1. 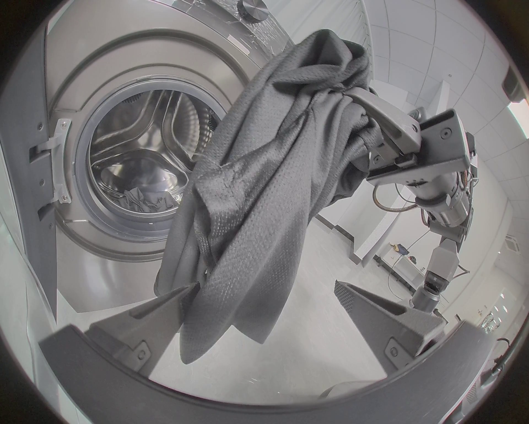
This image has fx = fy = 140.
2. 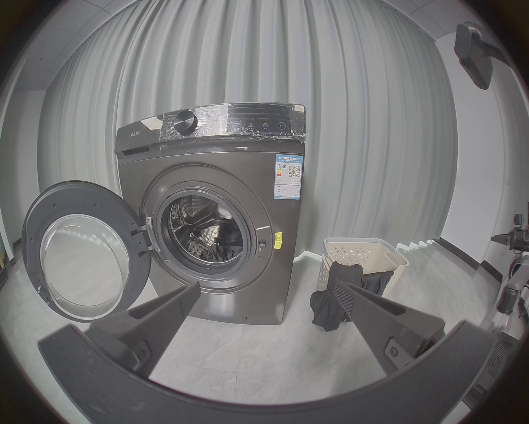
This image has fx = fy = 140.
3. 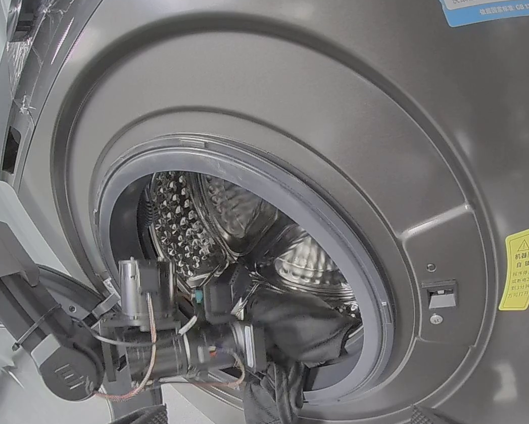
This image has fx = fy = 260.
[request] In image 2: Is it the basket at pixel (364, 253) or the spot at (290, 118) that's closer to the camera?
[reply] the spot at (290, 118)
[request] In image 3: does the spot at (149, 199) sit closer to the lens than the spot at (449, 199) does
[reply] no
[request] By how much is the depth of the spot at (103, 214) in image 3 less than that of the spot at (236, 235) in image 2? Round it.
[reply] 53 centimetres
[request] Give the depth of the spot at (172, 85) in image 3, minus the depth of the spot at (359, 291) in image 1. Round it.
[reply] 9 centimetres
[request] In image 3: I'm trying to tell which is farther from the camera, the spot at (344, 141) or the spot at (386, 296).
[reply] the spot at (386, 296)
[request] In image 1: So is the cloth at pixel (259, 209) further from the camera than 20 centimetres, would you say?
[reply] no
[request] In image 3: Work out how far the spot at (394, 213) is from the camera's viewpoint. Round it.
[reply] around 13 centimetres
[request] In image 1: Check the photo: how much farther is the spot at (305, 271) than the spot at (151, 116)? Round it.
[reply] around 68 centimetres
